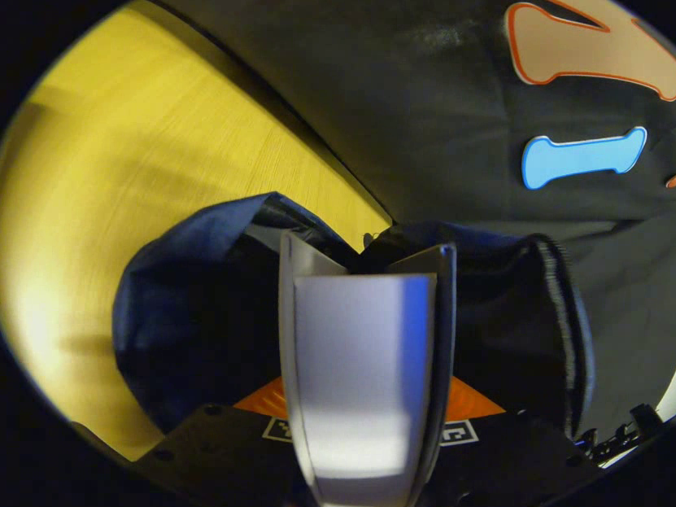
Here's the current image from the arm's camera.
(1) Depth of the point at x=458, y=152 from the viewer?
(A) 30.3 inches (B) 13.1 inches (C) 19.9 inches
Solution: (B) 13.1 inches
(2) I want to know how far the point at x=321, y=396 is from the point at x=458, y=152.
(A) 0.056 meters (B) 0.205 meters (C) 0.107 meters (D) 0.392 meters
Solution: (D) 0.392 meters
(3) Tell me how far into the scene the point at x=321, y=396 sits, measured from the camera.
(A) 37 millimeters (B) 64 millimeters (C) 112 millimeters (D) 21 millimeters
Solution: (B) 64 millimeters
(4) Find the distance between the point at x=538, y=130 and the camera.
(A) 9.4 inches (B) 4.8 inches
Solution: (A) 9.4 inches
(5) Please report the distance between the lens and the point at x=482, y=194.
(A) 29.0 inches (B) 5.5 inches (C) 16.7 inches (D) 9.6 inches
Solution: (C) 16.7 inches
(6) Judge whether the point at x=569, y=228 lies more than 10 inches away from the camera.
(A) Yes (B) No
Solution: (A) Yes
